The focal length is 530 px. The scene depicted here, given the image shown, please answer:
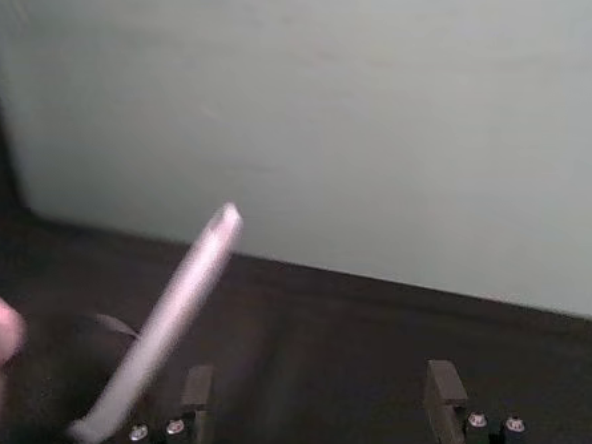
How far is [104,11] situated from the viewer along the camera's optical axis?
2.531ft

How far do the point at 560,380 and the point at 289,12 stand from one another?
540 mm

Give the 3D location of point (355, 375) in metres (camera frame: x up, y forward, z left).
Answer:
(-0.112, 0.391, -0.044)

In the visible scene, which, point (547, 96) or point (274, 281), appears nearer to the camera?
point (274, 281)

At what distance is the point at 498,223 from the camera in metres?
0.757

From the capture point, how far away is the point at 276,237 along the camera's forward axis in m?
0.885

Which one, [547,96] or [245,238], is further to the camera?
[245,238]

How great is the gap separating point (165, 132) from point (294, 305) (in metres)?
0.495

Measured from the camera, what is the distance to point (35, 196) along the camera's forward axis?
1.004 meters

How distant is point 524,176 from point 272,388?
1.629 ft

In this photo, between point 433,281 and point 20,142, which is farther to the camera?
point 20,142

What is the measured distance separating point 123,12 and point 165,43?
0.263 ft

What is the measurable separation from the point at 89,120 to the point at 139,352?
73.7 centimetres

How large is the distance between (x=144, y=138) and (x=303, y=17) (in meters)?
0.345

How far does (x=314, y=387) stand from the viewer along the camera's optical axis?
38.4 cm

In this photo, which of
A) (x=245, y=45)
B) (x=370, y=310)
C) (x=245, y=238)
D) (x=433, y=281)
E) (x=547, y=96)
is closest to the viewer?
(x=370, y=310)

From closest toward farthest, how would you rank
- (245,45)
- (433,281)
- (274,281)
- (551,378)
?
(551,378) < (274,281) < (245,45) < (433,281)

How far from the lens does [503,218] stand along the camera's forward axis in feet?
2.465

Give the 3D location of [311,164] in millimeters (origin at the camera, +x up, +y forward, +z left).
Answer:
(89, 796, -24)

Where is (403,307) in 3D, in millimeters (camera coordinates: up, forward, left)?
(-72, 449, -91)

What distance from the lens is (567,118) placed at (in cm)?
65.8

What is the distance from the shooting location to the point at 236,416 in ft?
1.210

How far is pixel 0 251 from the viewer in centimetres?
52.7
